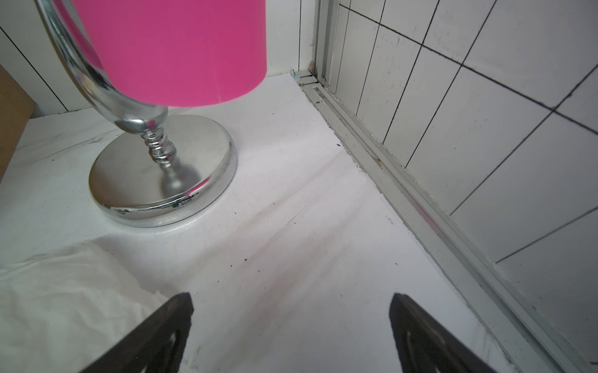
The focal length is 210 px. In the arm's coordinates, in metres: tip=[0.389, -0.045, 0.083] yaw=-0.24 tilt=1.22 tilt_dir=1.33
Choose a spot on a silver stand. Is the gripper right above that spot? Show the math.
Silver stand: pixel (162, 174)
Going straight down, the gripper lands at: (293, 337)
Gap right in the picture: about -0.136 m
Gap up in the picture: about 0.126 m
Picture right, in the arm's axes = (cos(yaw), sin(yaw)) = (cos(-0.24), sin(-0.24)) = (0.971, -0.238)
Picture up, in the arm's axes = (-sin(yaw), cos(yaw)) = (0.238, 0.971)
Move = gap right * picture right + gap up * picture up = -0.136 * (0.971, -0.238) + 0.126 * (0.238, 0.971) = (-0.102, 0.155) m
New position = tip + move = (0.389, -0.045) + (-0.102, 0.155) = (0.287, 0.110) m
Length of the move = sqrt((-0.102)^2 + 0.155^2) = 0.186 m
Lined up (within 0.02 m)? 0.186 >= 0.02, so no
